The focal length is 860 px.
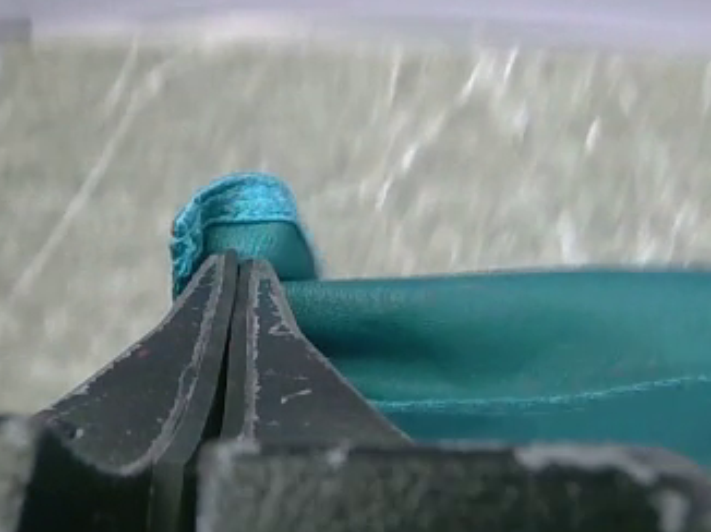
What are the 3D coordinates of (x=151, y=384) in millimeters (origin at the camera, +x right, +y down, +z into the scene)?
(-21, 12, 88)

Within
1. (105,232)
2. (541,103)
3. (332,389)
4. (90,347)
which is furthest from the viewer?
(541,103)

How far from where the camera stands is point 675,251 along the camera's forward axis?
26.63 inches

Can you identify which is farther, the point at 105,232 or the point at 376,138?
the point at 376,138

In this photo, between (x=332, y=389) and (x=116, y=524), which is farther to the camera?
(x=332, y=389)

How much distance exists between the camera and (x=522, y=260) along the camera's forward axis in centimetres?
65.9

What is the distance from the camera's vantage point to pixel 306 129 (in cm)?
69.3

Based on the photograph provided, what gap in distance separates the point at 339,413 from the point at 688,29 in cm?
77.3

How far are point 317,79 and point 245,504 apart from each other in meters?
0.70

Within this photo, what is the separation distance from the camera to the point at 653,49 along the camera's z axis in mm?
767

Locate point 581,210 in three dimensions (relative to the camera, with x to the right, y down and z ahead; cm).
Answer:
(17.5, -4.5, 68.5)

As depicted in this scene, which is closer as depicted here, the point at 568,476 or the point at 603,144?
the point at 568,476

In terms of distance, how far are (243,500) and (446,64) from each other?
73.4 cm

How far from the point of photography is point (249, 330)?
10.6 centimetres

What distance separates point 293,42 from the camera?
0.73 meters

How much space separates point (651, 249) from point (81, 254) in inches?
16.96

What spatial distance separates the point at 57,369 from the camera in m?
0.58

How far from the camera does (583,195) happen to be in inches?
27.22

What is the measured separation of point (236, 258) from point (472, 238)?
1.753 ft

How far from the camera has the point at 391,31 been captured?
0.74 meters

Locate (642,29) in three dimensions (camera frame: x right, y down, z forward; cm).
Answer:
(25.2, -20.9, 75.8)

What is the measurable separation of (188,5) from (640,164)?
1.313 ft

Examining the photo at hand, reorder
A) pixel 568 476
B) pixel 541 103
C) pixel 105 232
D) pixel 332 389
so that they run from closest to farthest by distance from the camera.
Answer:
pixel 568 476 → pixel 332 389 → pixel 105 232 → pixel 541 103
